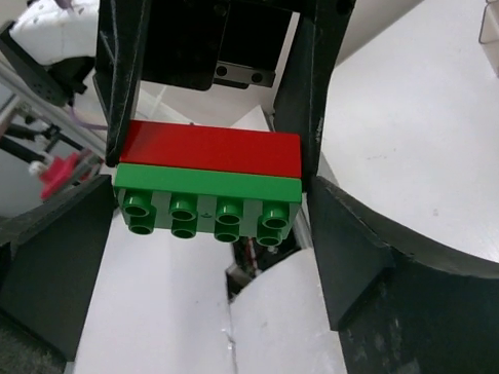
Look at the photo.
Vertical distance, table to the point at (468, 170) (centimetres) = 0
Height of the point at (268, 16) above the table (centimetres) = 34
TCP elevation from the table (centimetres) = 33
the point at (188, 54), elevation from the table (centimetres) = 35
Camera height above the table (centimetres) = 41
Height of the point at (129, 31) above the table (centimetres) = 38
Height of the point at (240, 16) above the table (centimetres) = 35
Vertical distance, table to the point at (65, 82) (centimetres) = 35
